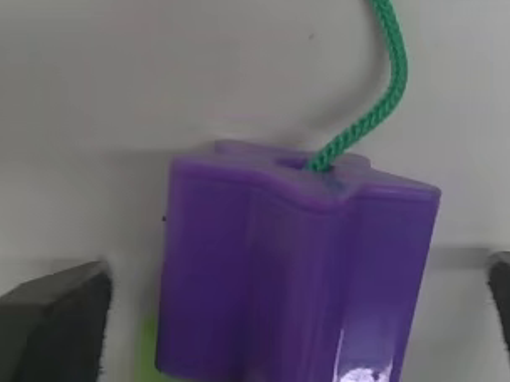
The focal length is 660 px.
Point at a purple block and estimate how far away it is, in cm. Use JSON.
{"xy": [296, 263], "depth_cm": 7.7}
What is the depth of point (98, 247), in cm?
11.1
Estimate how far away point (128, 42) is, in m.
0.103
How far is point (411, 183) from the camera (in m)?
0.090
